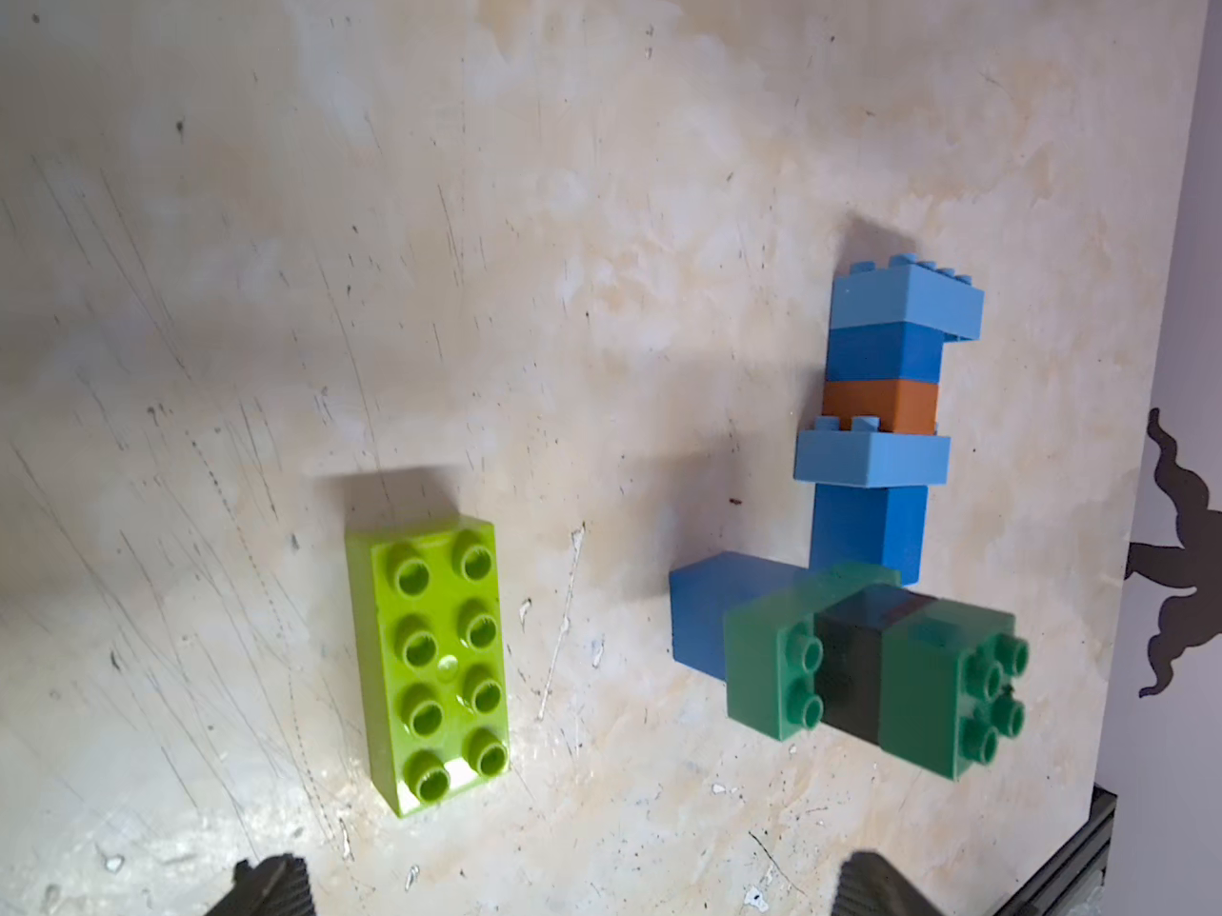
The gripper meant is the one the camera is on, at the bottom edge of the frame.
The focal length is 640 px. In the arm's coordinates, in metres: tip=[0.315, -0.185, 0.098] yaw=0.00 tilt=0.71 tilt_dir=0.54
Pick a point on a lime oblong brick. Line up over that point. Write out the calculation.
Lime oblong brick: at (430, 669)
Where the gripper would land: (395, 734)
Error right in the image ≈ 0.007 m
Error up in the image ≈ 0.014 m
Image right, in the arm's axes = (cos(yaw), sin(yaw)) = (cos(0.00), sin(0.00)) = (1.000, 0.000)
Image up, in the arm's axes = (-sin(yaw), cos(yaw)) = (0.000, 1.000)
Move = error right × image right + error up × image up = 0.007 × (1.000, 0.000) + 0.014 × (0.000, 1.000) = (0.007, 0.014) m
Target = tip + move = (0.315, -0.185) + (0.007, 0.014) = (0.322, -0.171) m
Distance to move = √(0.007² + 0.014²) = 0.016 m
Already lined up (within 0.02 m)? 0.016 < 0.02, so yes
